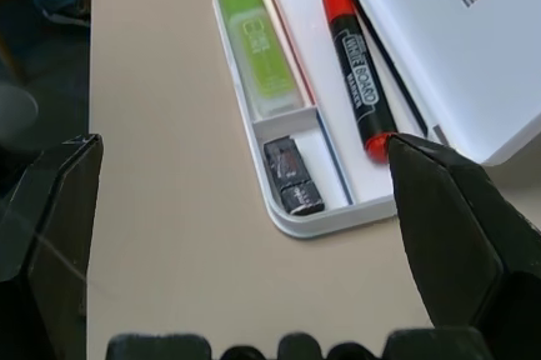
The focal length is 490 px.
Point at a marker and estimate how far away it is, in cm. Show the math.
Pixel: (370, 105)
Opposite edges: (345, 78), (375, 68)
Apparent size = √((375 − 345)² + (78 − 68)²) = 32 px
Physical size ≈ 1.6 cm
Depth = focal length × physical size ÷ apparent size = 490 × 1.6 ÷ 32 = 24.5 cm
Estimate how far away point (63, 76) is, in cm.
144.5
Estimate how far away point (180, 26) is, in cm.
33.5
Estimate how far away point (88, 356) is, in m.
0.218
